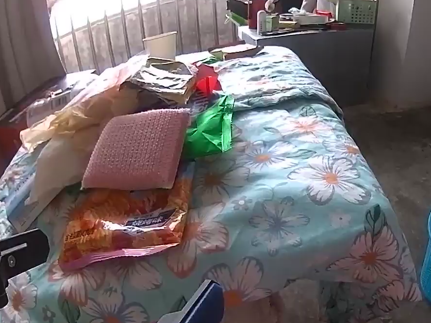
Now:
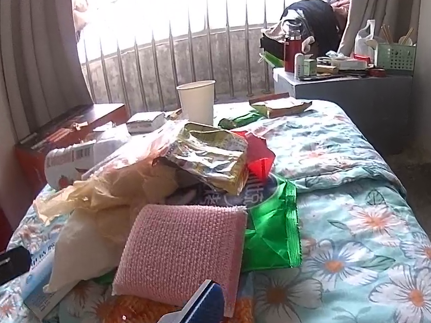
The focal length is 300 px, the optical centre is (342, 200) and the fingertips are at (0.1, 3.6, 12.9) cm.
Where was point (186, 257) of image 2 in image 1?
[140, 145]
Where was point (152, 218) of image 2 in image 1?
[116, 124]
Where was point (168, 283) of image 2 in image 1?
[124, 167]
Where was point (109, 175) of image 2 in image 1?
[84, 102]
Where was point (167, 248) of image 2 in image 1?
[126, 142]
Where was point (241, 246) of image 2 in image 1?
[183, 136]
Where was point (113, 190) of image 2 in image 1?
[87, 113]
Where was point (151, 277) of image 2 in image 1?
[112, 165]
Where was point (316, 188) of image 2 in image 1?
[256, 106]
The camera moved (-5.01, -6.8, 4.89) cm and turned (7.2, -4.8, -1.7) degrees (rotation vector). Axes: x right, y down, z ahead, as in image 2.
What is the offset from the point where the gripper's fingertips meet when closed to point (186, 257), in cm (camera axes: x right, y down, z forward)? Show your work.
In image 1: (140, 145)
Lens distortion: too large to triangulate
Depth by eye ~ 19.8 cm
Right of the camera ~ -11.5 cm
Down from the camera ~ 4.2 cm
From the fingertips = (right, down, depth) - fingertips = (-11.5, 4.2, 19.8) - (0.1, 3.6, 12.9) = (-11.6, 0.6, 6.9) cm
Would the fingertips close on that exact spot? no
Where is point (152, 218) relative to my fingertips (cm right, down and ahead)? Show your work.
In image 1: (116, 124)
Lens distortion: too large to triangulate
Depth by eye ~ 21.2 cm
Right of the camera ~ -15.7 cm
Down from the camera ~ 1.5 cm
From the fingertips = (right, down, depth) - fingertips = (-15.7, 1.5, 21.2) - (0.1, 3.6, 12.9) = (-15.8, -2.1, 8.3) cm
Would the fingertips close on that exact spot? no
